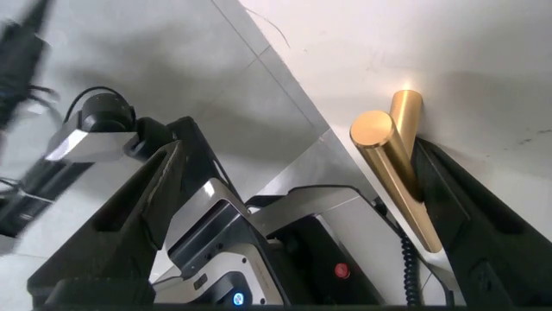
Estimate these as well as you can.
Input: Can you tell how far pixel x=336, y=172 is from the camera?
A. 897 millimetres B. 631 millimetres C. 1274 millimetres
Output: A.
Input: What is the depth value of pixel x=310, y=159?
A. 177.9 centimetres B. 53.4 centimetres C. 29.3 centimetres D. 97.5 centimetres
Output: D.
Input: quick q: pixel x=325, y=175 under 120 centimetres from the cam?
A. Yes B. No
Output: A.
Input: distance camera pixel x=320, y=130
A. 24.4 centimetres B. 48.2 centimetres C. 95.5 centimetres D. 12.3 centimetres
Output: C.
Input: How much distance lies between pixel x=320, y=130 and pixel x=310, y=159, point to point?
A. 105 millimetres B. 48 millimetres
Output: A.
